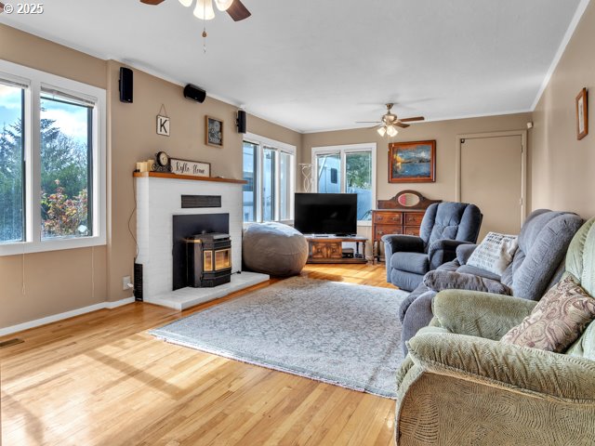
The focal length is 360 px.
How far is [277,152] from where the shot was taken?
21.6ft

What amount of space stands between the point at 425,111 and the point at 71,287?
16.8 feet

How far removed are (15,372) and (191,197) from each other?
2385mm

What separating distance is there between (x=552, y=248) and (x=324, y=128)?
5593 millimetres

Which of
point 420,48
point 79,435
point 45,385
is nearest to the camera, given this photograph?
point 79,435

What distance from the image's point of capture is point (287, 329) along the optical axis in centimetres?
301

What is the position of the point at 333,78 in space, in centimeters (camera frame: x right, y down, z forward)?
(40, -163, 411)

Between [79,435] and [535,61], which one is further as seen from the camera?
[535,61]

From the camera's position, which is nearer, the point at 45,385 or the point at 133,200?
the point at 45,385

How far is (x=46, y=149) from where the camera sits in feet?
10.3

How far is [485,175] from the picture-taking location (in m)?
5.75

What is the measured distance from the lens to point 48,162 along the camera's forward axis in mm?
3150

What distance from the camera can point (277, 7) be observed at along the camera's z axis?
2607 millimetres

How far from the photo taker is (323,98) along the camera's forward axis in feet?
16.1

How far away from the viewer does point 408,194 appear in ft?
20.8

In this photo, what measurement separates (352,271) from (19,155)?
425 cm

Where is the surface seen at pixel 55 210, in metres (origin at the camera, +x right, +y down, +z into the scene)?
(-2.13, -0.11, 3.21)

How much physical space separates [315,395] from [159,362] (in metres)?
1.08

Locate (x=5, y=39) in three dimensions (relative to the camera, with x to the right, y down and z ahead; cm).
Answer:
(-227, -142, 283)

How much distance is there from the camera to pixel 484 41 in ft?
10.3

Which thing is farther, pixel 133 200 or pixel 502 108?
pixel 502 108

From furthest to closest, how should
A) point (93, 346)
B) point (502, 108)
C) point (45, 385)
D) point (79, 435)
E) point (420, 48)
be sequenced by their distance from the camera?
point (502, 108)
point (420, 48)
point (93, 346)
point (45, 385)
point (79, 435)

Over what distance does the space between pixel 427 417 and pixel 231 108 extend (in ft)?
15.7
